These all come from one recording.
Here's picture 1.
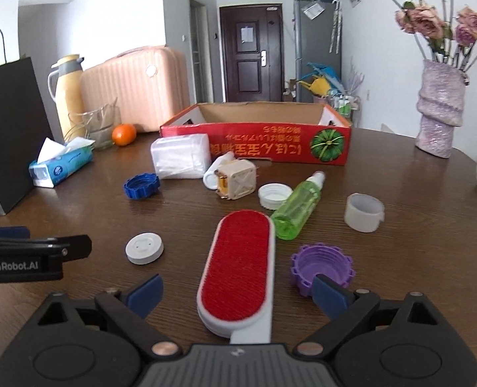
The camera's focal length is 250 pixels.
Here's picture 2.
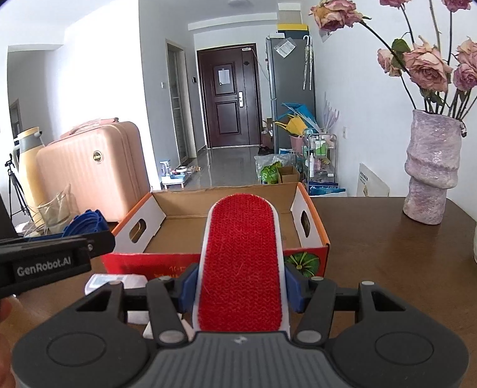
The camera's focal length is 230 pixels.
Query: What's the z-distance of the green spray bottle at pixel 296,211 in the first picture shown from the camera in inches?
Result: 9.6
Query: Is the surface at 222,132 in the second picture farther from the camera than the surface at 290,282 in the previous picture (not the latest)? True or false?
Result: true
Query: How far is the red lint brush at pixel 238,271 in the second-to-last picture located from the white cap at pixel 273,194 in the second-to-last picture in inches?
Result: 5.5
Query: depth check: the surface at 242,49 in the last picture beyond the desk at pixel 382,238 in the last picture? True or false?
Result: true
